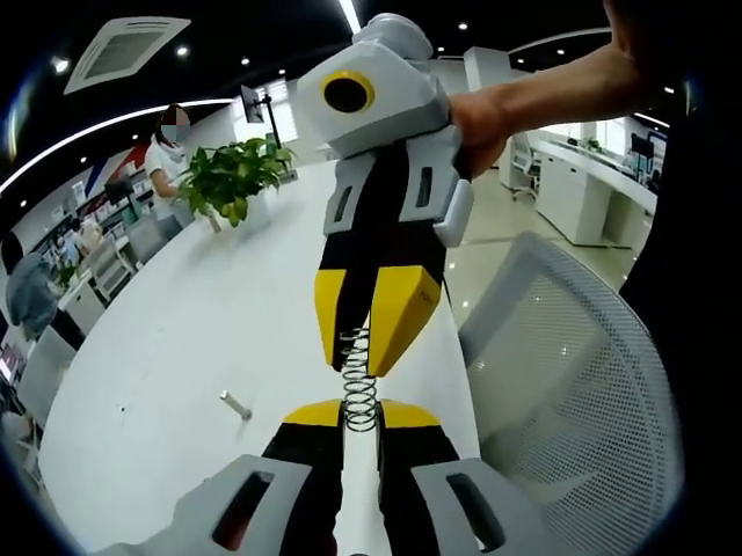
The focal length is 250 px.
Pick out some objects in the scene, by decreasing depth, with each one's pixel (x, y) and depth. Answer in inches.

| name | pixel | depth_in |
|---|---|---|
| gray mesh chair | [525, 160] | 86.9 |
| computer monitor | [249, 97] | 53.8 |
| green potted plant | [223, 180] | 22.2 |
| small white cylinder | [225, 396] | 8.8 |

